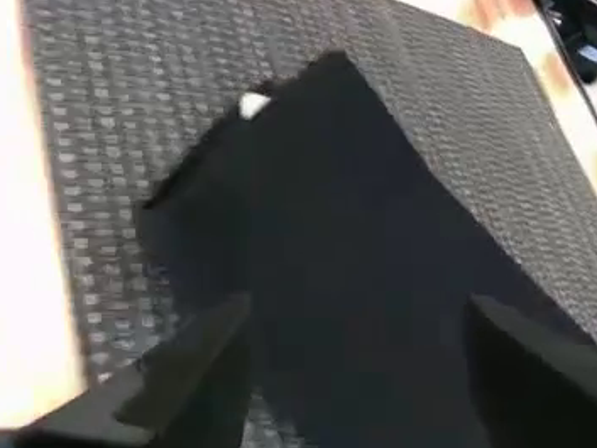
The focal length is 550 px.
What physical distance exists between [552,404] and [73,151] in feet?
0.45

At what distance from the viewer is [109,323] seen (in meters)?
0.14

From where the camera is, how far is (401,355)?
7.80 inches

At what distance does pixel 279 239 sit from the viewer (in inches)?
7.41

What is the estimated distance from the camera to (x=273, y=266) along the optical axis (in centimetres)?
18.1

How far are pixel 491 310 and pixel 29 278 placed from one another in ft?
0.36

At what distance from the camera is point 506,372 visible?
0.282 ft

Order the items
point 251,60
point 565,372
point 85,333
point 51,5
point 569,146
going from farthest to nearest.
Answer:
point 569,146 > point 251,60 > point 51,5 > point 85,333 > point 565,372

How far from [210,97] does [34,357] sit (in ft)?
0.36

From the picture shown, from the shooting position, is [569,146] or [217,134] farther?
[569,146]

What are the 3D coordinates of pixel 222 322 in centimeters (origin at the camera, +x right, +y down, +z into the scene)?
(-1.3, 1.6, 9.1)

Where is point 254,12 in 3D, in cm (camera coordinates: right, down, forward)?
(-1.9, -9.2, 23.7)

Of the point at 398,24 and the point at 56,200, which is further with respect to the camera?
the point at 398,24

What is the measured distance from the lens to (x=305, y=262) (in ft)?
0.63

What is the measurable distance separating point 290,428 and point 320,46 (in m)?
0.17

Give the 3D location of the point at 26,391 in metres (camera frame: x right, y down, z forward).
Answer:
(-0.062, 0.038, 0.126)

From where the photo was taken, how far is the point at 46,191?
148mm

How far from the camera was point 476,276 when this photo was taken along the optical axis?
9.68 inches

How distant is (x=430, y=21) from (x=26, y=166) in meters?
0.27

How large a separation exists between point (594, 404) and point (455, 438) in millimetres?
143

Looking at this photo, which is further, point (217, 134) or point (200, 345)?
point (217, 134)

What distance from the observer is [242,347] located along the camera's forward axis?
0.305ft

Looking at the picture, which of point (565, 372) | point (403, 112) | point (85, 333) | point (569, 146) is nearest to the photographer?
point (565, 372)
